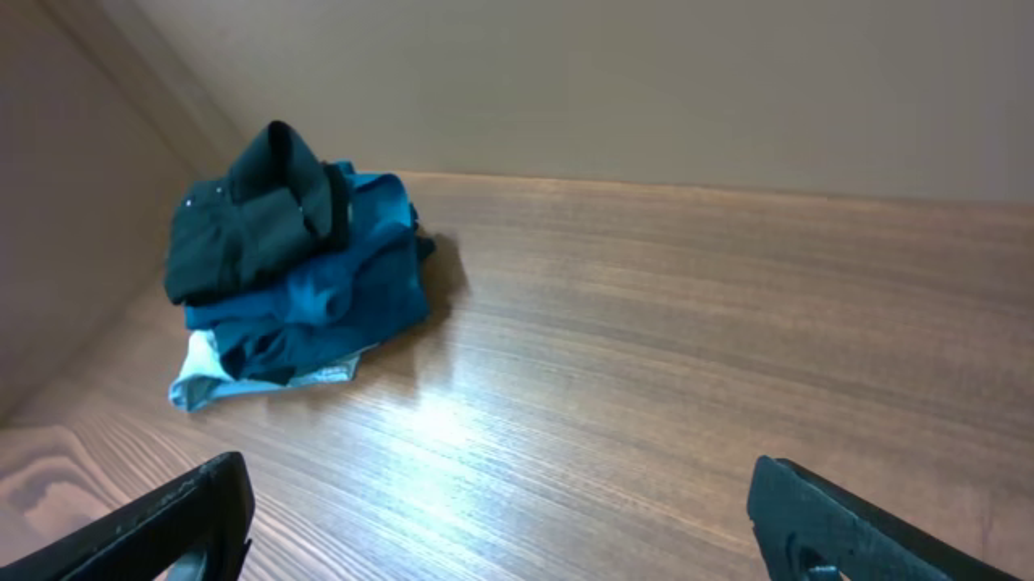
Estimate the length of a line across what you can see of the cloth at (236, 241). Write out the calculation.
Real size ≈ 21.8 cm
Endpoints: (169, 295), (331, 166)
Size in the image = √((331 - 169)² + (295 - 166)²) = 207 px
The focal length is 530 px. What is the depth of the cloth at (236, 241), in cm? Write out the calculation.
Distance = focal length · real size / size in the image = 530 · 21.8 / 207 = 55.8 cm
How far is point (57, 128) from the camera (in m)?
0.76
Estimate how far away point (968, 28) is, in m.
0.39
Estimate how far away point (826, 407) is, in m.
0.42
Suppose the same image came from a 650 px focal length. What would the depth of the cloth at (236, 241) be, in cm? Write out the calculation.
Distance = focal length · real size / size in the image = 650 · 21.8 / 207 = 68.5 cm
